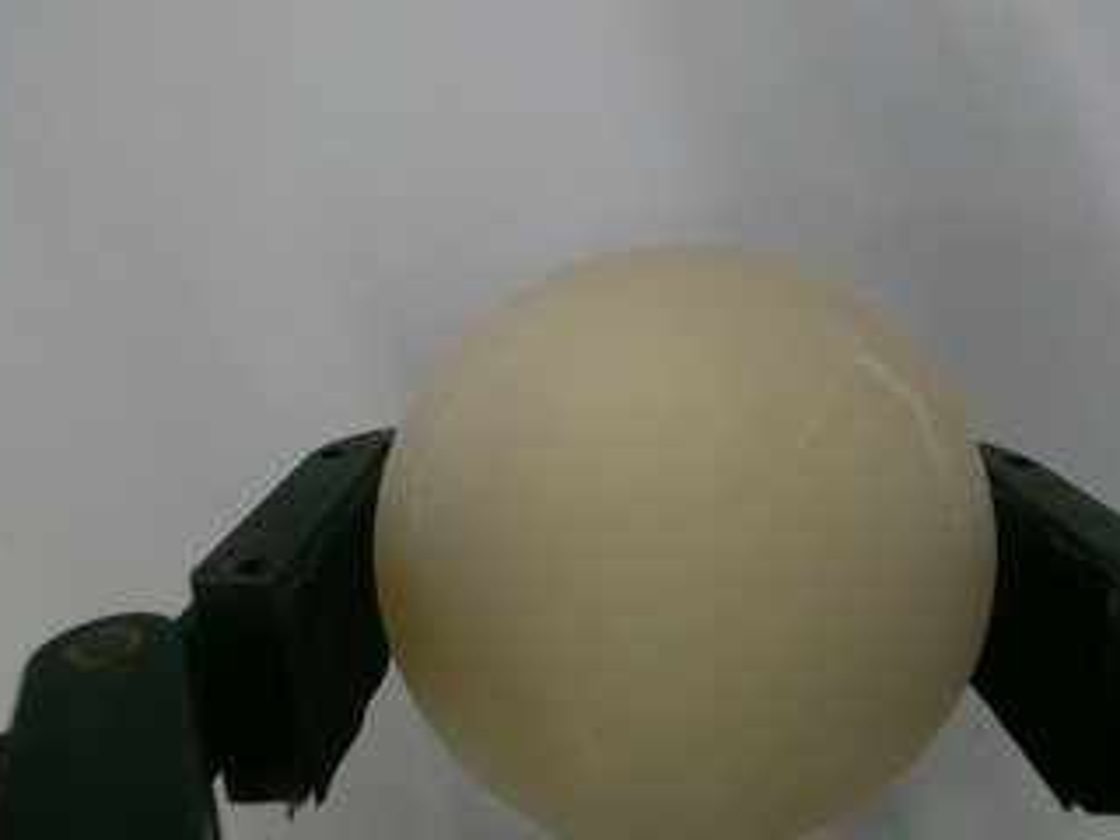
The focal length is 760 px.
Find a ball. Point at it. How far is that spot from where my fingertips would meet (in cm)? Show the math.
Where the fingertips would meet: pixel (647, 463), depth ≈ 11.2 cm
Ball: pixel (687, 526), depth ≈ 6.8 cm
Ahead = object depth − fingertip depth = 6.8 − 11.2 = -4.4 cm
Right of the fingertips ≈ 0.0 cm
Down from the fingertips ≈ 0.3 cm
Distance = √(ahead² + right² + down²) = √((-4.4)² + 0.0² + 0.3²) = 4.4 cm
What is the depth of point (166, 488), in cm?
12.5
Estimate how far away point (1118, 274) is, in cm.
12.0
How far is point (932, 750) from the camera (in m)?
0.12
